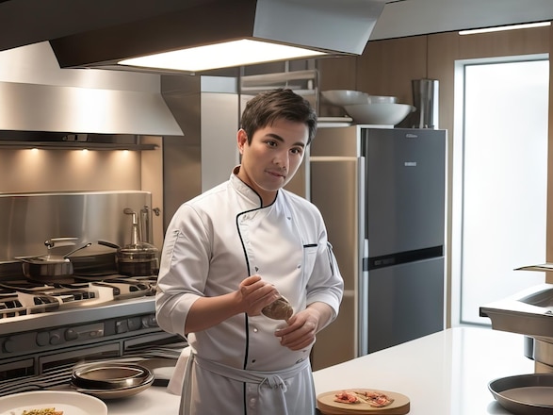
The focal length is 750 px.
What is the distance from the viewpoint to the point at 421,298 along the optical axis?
14.9 feet

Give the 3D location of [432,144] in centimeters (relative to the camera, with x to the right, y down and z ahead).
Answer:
(95, -38, 453)

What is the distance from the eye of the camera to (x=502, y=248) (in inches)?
188

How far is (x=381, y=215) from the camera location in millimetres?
4220

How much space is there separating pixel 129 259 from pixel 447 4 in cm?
205

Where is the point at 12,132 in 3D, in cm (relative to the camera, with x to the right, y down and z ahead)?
(-117, -33, 331)

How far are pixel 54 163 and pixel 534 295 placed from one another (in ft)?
7.97

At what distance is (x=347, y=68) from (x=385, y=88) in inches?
13.0

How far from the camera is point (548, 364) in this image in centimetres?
211

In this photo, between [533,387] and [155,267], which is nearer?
[533,387]

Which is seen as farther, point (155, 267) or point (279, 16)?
point (155, 267)

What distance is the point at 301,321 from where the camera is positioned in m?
1.62

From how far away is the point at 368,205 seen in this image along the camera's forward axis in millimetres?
4134

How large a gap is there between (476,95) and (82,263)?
9.01 ft

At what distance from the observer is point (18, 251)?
3.52 metres

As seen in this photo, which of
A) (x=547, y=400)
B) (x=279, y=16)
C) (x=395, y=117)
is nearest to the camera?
(x=279, y=16)

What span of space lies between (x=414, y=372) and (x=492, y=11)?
8.21 ft

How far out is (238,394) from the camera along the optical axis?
170cm

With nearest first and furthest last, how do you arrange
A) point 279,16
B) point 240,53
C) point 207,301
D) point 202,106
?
1. point 279,16
2. point 240,53
3. point 207,301
4. point 202,106

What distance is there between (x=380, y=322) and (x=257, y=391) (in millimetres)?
2686

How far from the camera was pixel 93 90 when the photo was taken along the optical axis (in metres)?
3.54

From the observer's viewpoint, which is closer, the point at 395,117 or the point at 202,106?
the point at 202,106

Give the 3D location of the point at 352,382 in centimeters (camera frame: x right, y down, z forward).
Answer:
(22, 49, 211)
